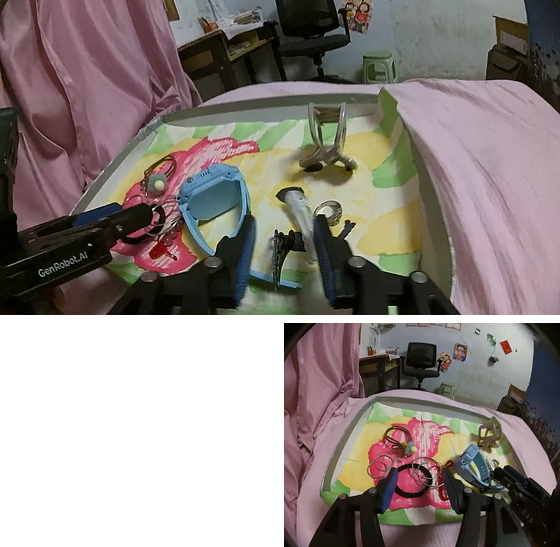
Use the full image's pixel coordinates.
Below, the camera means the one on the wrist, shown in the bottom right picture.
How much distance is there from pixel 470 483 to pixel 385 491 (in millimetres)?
121

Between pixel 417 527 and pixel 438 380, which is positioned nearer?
pixel 417 527

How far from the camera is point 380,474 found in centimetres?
13.7

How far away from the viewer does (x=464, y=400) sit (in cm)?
199.0

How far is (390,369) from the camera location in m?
0.812

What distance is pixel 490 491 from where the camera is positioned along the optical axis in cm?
13.5

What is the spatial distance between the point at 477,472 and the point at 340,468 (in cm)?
22.0

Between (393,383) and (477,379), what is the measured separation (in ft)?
5.505

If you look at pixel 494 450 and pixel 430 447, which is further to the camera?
pixel 494 450

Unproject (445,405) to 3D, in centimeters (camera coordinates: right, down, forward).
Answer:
(6.7, -10.0, 26.6)

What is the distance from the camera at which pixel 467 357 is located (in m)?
1.330

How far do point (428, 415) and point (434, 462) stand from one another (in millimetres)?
137

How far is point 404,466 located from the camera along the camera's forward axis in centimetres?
15.4

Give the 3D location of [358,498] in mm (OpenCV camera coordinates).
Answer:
(-49, 44, 65)

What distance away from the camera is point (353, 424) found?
0.533 feet

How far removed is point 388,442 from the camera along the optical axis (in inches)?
7.12

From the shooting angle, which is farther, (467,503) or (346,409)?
(346,409)
